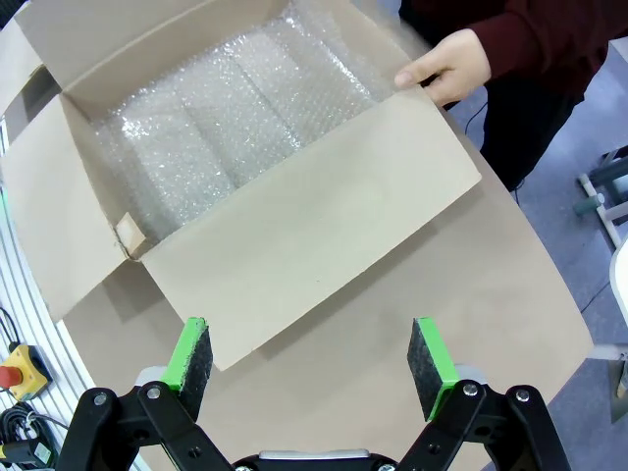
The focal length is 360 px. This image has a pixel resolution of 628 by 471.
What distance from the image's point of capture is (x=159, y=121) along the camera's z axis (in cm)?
43.6

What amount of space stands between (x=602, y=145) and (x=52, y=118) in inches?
89.17

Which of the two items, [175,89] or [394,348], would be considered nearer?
[394,348]

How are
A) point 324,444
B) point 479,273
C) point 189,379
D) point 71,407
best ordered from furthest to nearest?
point 71,407 > point 479,273 > point 324,444 > point 189,379

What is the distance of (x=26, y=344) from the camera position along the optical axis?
49.5 centimetres

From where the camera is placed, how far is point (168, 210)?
410 mm

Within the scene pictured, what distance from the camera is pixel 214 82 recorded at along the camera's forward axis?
453 mm

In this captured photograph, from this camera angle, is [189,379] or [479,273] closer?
[189,379]

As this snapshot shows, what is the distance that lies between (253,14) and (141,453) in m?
0.639

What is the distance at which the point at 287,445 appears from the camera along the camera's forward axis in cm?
36.3

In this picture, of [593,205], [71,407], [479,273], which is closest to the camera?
[479,273]

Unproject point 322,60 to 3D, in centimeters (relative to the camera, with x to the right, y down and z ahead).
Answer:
(1.1, -25.7, 45.3)

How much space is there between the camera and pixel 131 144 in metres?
0.426

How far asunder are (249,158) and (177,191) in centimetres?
10.0

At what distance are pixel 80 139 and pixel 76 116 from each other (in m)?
0.057

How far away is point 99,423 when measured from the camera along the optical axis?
2.87 inches

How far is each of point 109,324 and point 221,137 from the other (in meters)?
0.279

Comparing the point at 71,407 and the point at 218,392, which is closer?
the point at 218,392

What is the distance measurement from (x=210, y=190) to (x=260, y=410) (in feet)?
0.880

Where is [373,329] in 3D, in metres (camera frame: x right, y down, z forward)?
(0.068, 0.100, 0.397)

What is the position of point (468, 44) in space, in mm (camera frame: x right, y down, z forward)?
(166, -214, 314)

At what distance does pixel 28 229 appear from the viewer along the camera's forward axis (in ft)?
1.046

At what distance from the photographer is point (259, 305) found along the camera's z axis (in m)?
0.339
